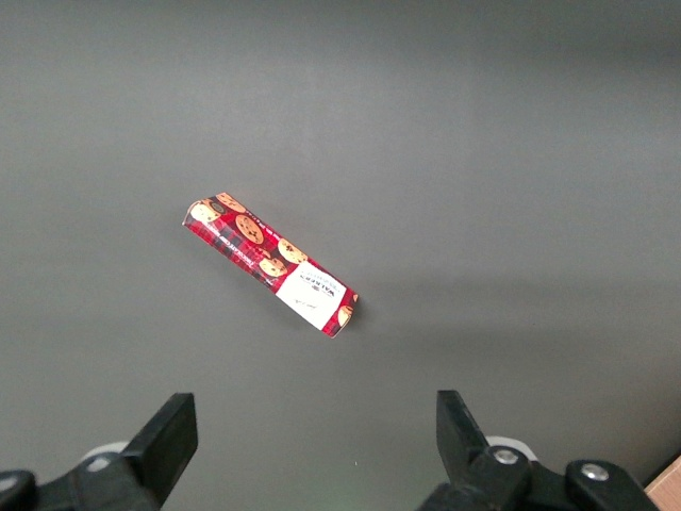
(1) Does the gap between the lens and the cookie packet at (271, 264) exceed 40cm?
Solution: yep
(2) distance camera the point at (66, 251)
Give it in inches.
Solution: 22.1in
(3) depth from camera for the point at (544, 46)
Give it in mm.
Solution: 509mm
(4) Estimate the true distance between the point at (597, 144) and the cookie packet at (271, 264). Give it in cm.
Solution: 45.1cm
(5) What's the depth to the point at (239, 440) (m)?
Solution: 0.632m
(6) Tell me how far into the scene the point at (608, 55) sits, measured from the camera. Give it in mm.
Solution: 513mm
